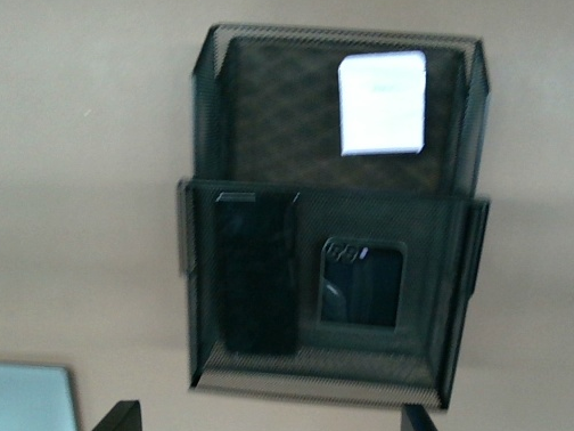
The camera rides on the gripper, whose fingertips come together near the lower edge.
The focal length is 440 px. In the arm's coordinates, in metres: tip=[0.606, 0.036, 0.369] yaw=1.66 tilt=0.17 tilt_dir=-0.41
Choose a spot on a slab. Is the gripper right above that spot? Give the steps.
Slab: at (259, 275)
Going straight down, the gripper lands at: (311, 250)
Offset right in the image: about -0.048 m
Offset up in the image: about -0.025 m
Image right, in the arm's axes = (cos(yaw), sin(yaw)) = (cos(1.66), sin(1.66)) = (-0.089, 0.996)
Image up, in the arm's axes = (-sin(yaw), cos(yaw)) = (-0.996, -0.089)
Move = offset right * image right + offset up * image up = -0.048 * (-0.089, 0.996) + (-0.025) * (-0.996, -0.089) = (0.029, -0.046) m
Target = tip + move = (0.606, 0.036) + (0.029, -0.046) = (0.635, -0.010) m
Distance to move = sqrt(0.029^2 + (-0.046)^2) = 0.054 m
Lined up (within 0.02 m)? 0.054 >= 0.02, so no
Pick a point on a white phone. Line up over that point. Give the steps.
White phone: at (383, 104)
Going straight down, the gripper lands at: (311, 250)
Offset right in the image: about 0.065 m
Offset up in the image: about 0.126 m
Image right, in the arm's axes = (cos(yaw), sin(yaw)) = (cos(1.66), sin(1.66)) = (-0.089, 0.996)
Image up, in the arm's axes = (-sin(yaw), cos(yaw)) = (-0.996, -0.089)
Move = offset right * image right + offset up * image up = 0.065 * (-0.089, 0.996) + 0.126 * (-0.996, -0.089) = (-0.131, 0.054) m
Target = tip + move = (0.606, 0.036) + (-0.131, 0.054) = (0.475, 0.090) m
Distance to move = sqrt((-0.131)^2 + 0.054^2) = 0.142 m
Already lined up (within 0.02 m)? 0.142 >= 0.02, so no
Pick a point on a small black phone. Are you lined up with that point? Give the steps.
Small black phone: at (362, 284)
Going straight down, the gripper lands at: (311, 250)
Offset right in the image: about 0.046 m
Offset up in the image: about -0.033 m
Image right, in the arm's axes = (cos(yaw), sin(yaw)) = (cos(1.66), sin(1.66)) = (-0.089, 0.996)
Image up, in the arm's axes = (-sin(yaw), cos(yaw)) = (-0.996, -0.089)
Move = offset right * image right + offset up * image up = 0.046 * (-0.089, 0.996) + (-0.033) * (-0.996, -0.089) = (0.029, 0.049) m
Target = tip + move = (0.606, 0.036) + (0.029, 0.049) = (0.635, 0.085) m
Distance to move = sqrt(0.029^2 + 0.049^2) = 0.057 m
Lined up (within 0.02 m)? 0.057 >= 0.02, so no
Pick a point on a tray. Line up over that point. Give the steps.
Tray: at (336, 33)
Going straight down, the gripper lands at: (311, 250)
Offset right in the image: about 0.022 m
Offset up in the image: about 0.201 m
Image right, in the arm's axes = (cos(yaw), sin(yaw)) = (cos(1.66), sin(1.66)) = (-0.089, 0.996)
Image up, in the arm's axes = (-sin(yaw), cos(yaw)) = (-0.996, -0.089)
Move = offset right * image right + offset up * image up = 0.022 * (-0.089, 0.996) + 0.201 * (-0.996, -0.089) = (-0.202, 0.004) m
Target = tip + move = (0.606, 0.036) + (-0.202, 0.004) = (0.404, 0.040) m
Distance to move = sqrt((-0.202)^2 + 0.004^2) = 0.202 m
Already lined up (within 0.02 m)? 0.202 >= 0.02, so no
